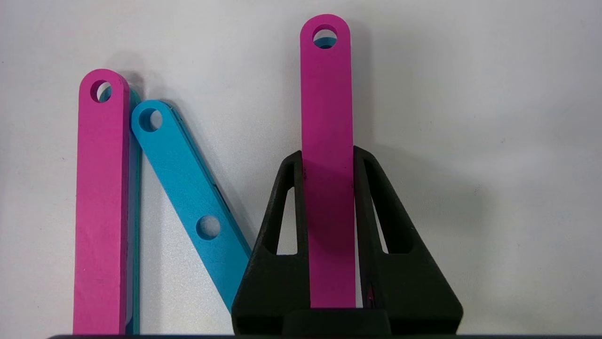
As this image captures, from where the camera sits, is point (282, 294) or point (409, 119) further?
point (409, 119)

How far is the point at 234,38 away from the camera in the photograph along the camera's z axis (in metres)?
0.134

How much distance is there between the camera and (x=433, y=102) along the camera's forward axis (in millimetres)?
128

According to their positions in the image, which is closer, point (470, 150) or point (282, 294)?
point (282, 294)

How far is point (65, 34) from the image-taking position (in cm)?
13.9

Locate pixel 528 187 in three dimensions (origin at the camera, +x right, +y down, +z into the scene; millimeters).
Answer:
(92, 6, 124)

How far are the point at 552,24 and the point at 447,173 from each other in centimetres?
7.6

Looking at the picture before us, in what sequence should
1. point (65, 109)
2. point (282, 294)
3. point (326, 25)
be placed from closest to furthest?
point (282, 294), point (326, 25), point (65, 109)

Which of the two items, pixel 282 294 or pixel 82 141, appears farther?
pixel 82 141

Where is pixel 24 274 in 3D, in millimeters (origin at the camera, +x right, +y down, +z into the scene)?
(-124, 45, 135)

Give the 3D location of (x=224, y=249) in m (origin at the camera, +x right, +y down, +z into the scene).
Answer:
(-0.032, 0.031, 0.123)

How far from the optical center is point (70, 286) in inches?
5.26

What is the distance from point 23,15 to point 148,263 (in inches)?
5.03

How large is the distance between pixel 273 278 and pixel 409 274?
1.34 inches

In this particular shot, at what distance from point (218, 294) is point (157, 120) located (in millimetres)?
80

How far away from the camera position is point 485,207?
0.409 feet

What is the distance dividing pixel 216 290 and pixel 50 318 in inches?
2.98

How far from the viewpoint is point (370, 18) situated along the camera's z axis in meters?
0.131

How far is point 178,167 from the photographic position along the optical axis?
0.125 m

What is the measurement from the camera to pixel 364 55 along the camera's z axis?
13.0cm

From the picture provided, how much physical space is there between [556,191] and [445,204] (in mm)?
45

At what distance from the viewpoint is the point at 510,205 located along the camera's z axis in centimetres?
12.4

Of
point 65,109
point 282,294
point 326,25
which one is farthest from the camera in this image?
point 65,109
